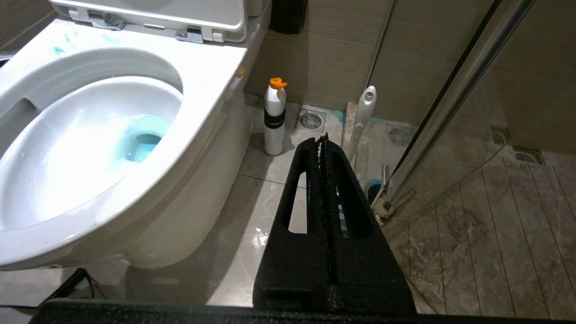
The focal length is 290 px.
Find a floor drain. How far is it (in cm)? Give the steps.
Position in the image: (311, 118)
Edge pixels: (297, 118), (323, 123)
Size in the image = sqrt((323 - 297)^2 + (123 - 118)^2) = 26 px
True size ≈ 9.6 cm
Depth = focal length * true size / size in the image = 290 * 9.6 / 26 = 107.1 cm
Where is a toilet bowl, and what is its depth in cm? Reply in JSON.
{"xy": [124, 113], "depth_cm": 63.9}
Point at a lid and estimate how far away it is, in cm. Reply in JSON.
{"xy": [207, 15], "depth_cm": 54.0}
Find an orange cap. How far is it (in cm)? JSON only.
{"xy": [276, 84], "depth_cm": 73.6}
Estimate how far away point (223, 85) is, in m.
0.52
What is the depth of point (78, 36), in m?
0.57
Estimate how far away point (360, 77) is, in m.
0.95
